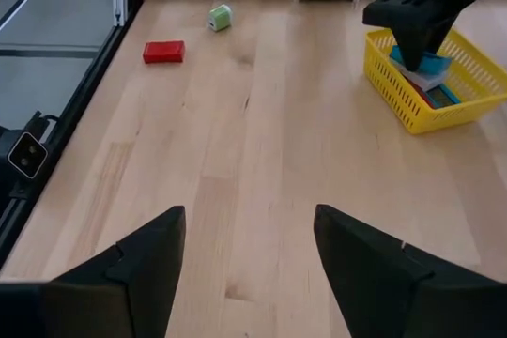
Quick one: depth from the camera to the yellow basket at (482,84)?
14.4 inches.

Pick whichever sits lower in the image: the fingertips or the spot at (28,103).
The fingertips.

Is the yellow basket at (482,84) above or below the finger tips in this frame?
Above.

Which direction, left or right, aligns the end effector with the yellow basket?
Right.

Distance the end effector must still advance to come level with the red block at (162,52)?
16.2 inches.

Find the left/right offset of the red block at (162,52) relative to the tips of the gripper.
Left 4.3 inches.

